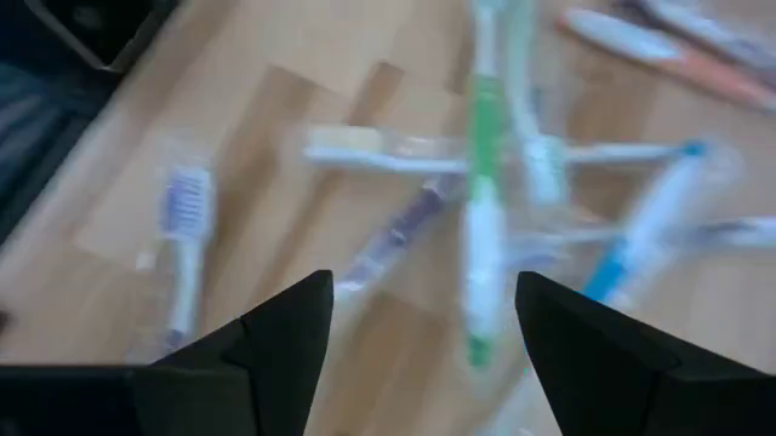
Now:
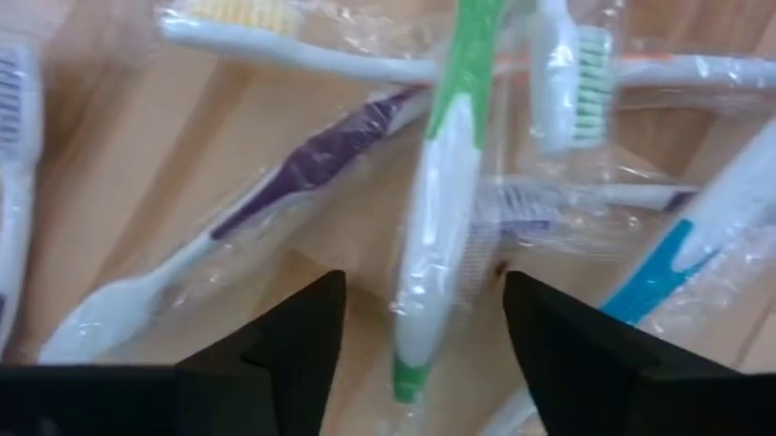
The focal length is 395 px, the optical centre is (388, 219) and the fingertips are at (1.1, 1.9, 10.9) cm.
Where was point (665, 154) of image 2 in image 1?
[604, 208]
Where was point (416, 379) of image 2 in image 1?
[485, 348]
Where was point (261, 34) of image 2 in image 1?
[362, 152]
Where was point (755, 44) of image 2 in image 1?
[640, 136]
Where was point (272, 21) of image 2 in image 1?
[366, 145]
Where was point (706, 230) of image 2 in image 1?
[639, 245]
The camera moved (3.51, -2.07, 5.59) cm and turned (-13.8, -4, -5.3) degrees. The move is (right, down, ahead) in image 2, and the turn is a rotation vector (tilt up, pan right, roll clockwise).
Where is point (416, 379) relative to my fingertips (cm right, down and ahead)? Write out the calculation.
Match in image 1: (485, 348)
Lens distortion: small
Without the rotation = (485, 348) rotated by (13.8, 4, 5.3) degrees = (501, 259)
Shift in y = 259 - 379 = -120 px
Pixels from centre = 259 - 219 = 40 px
Depth = (focal length * move down - pixels from centre * move ahead) / shift = (395 * (-2.07) - 40 * 5.59) / (-120) = (-817.65 - 223.6) / (-120) = -1041.25 / (-120) = 8.7 cm
Right of the camera = (x - centre x) * depth / focal length = (416 - 388) * 8.7 / 395 = 0.6 cm
Down from the camera = (y - centre y) * depth / focal length = (379 - 219) * 8.7 / 395 = 3.5 cm
From the fingertips = (right, down, depth) - fingertips = (0.6, 3.5, 8.7) - (1.1, 1.9, 10.9) = (-0.5, 1.6, -2.2) cm
Between the fingers? maybe
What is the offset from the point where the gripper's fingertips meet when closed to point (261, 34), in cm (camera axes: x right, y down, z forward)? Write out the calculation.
Match in image 1: (362, 152)
Lens distortion: small
Without the rotation = (362, 152) rotated by (13.8, 4, 5.3) degrees = (400, 47)
Shift in x = 400 - 261 = 139 px
Pixels from centre = 400 - 388 = 12 px
Depth = (focal length * move right - pixels from centre * move ahead) / shift = (395 * 3.51 - 12 * 5.59) / 139 = (1386.45 - 67.08) / 139 = 1319.37 / 139 = 9.5 cm
Right of the camera = (x - centre x) * depth / focal length = (261 - 388) * 9.5 / 395 = -3.1 cm
Down from the camera = (y - centre y) * depth / focal length = (34 - 219) * 9.5 / 395 = -4.4 cm
From the fingertips = (right, down, depth) - fingertips = (-3.1, -4.4, 9.5) - (1.1, 1.9, 10.9) = (-4.2, -6.3, -1.4) cm
Between the fingers? no
